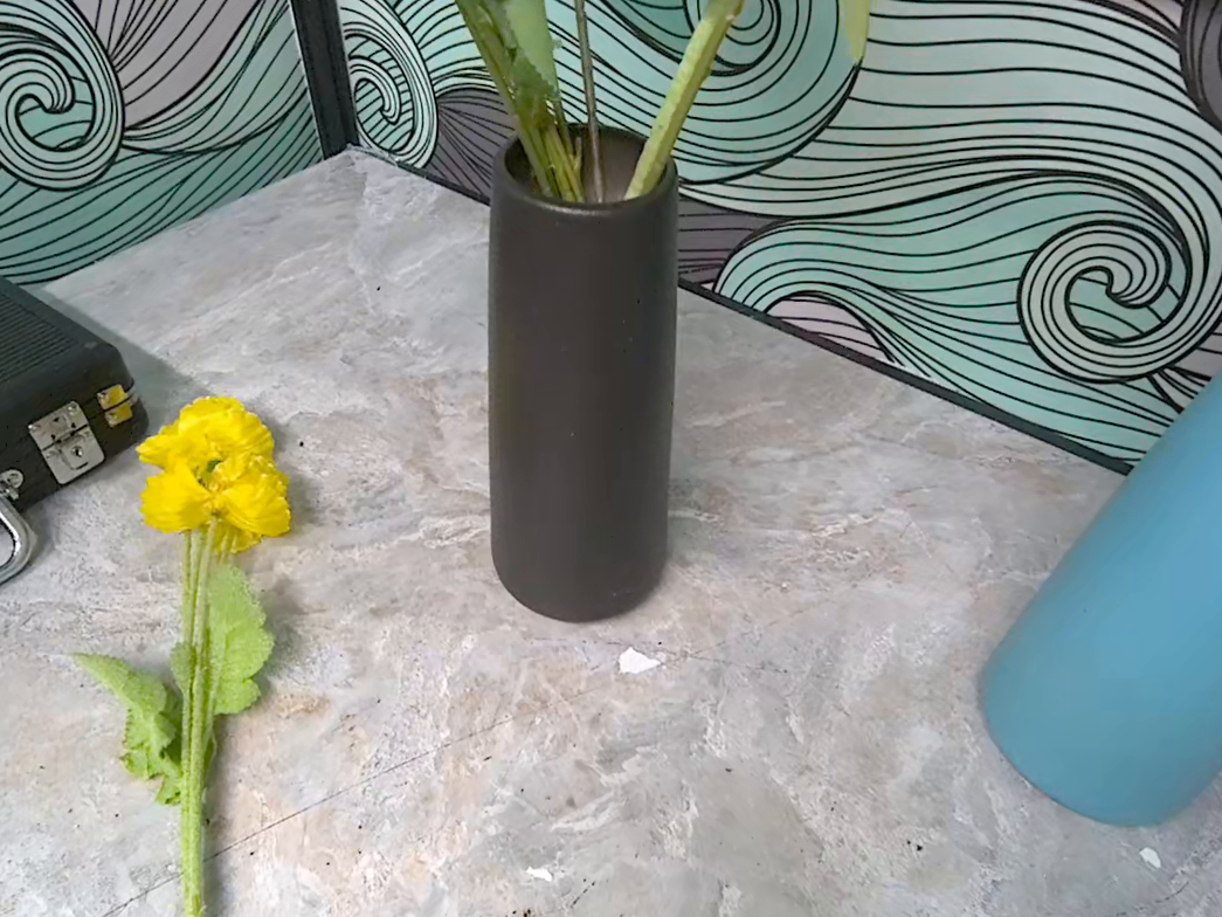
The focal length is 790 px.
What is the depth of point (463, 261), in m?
0.68
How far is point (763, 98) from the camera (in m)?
0.58
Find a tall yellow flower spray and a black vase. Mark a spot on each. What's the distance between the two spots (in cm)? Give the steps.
Tall yellow flower spray: pixel (213, 496), depth ≈ 42.8 cm
Black vase: pixel (579, 262), depth ≈ 29.7 cm
Gap in the image plane ≈ 21.5 cm
Depth gap = 42.8 - 29.7 = 13.1 cm
Total distance = sqrt(gap in the image plane^2 + depth gap^2) = sqrt(21.5^2 + 13.1^2) = 25.2 cm
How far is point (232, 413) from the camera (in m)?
0.48
